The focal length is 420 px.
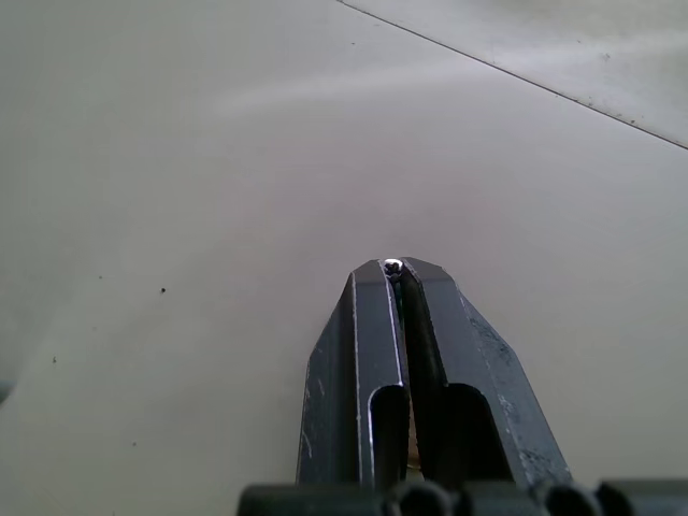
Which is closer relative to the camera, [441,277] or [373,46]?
[441,277]

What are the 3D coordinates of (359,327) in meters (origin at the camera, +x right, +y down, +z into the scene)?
(0.003, 0.012, 0.069)

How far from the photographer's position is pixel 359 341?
6.7 cm

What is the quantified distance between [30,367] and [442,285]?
0.386 ft

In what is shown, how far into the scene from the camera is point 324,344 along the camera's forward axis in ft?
0.23

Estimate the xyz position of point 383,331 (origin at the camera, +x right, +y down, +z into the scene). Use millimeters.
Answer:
(6, 13, 69)

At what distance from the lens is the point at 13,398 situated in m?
0.12

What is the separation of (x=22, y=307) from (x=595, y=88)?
0.23 meters

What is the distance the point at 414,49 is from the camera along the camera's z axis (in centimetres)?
18.6

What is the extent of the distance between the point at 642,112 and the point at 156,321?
19.4 cm

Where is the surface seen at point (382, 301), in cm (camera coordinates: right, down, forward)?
(0.7, 0.8, 7.5)

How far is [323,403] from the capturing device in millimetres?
60

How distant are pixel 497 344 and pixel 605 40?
0.20 meters

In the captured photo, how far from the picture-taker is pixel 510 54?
18.8 cm

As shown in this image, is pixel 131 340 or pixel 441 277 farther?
pixel 131 340

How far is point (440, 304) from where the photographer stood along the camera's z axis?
2.85 inches

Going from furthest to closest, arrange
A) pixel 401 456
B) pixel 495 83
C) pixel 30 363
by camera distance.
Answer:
pixel 495 83, pixel 30 363, pixel 401 456

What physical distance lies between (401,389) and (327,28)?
180 millimetres

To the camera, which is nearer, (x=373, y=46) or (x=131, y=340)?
(x=131, y=340)

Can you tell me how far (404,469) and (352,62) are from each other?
16.3 cm

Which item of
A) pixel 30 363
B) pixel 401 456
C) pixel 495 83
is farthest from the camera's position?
pixel 495 83

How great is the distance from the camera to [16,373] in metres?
0.12

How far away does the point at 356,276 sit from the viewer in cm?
8.3
